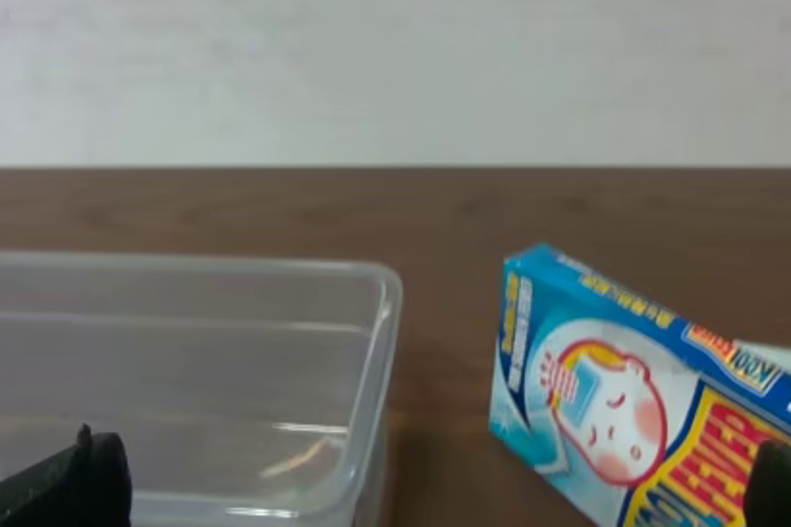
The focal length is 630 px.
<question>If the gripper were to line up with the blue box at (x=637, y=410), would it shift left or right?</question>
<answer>Right.</answer>
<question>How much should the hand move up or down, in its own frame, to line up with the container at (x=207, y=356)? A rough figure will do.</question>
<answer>Down by 11 centimetres.</answer>
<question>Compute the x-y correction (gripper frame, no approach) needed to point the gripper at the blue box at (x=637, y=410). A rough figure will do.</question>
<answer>Right by 8 centimetres; down by 8 centimetres.</answer>
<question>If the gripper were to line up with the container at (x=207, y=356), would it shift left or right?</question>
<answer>Left.</answer>
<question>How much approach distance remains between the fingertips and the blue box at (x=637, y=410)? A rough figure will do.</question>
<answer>12 centimetres.</answer>
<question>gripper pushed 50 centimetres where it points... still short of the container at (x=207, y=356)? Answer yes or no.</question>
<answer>No.</answer>
